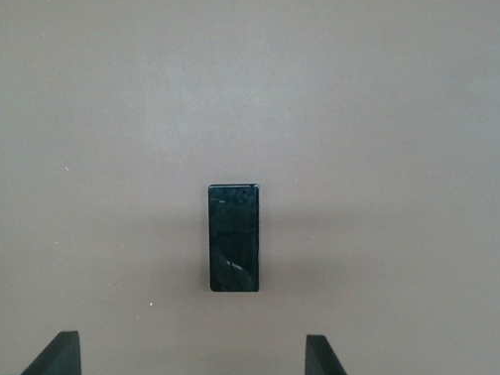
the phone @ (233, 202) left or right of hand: Right
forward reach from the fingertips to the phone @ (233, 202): 38.2cm
